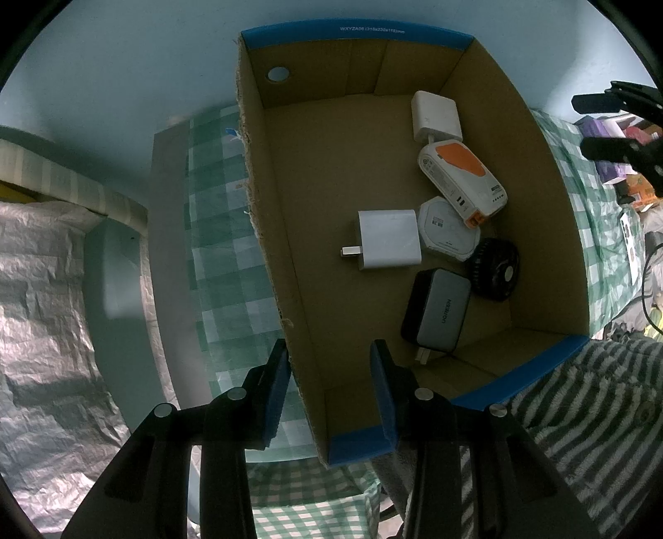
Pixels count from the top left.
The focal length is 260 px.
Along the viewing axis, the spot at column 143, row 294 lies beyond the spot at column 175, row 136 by 25.1 centimetres.
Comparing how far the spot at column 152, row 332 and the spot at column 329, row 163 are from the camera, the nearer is the spot at column 329, row 163.
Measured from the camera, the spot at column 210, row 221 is 22.1 centimetres away.
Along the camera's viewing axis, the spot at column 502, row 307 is 22.9 centimetres out.
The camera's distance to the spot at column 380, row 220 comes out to 20.2 centimetres.
